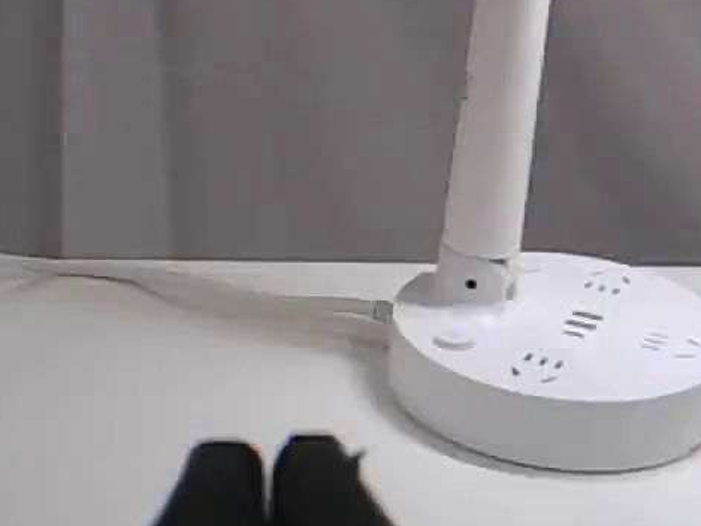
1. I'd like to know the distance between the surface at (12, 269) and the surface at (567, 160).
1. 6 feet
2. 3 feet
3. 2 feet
2. 3 feet
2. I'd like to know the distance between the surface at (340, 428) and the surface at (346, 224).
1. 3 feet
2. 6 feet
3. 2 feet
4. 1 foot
1. 3 feet
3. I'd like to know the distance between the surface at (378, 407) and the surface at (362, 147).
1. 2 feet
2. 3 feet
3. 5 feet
2. 3 feet
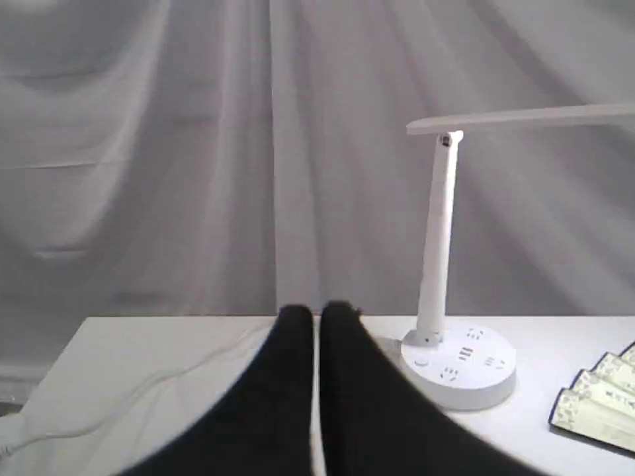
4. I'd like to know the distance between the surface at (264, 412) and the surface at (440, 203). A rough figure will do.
2 feet
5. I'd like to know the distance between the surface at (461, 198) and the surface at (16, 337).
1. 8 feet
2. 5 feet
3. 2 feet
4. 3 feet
2. 5 feet
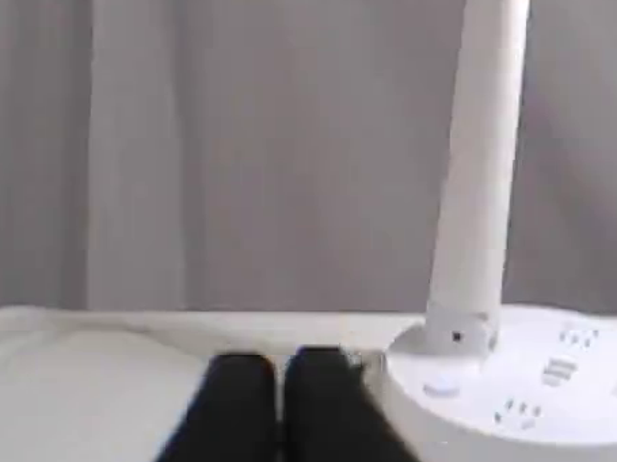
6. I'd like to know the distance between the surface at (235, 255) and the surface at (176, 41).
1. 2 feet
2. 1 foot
2. 1 foot
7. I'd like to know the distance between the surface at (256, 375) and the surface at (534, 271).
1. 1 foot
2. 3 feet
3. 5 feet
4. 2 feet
3. 5 feet
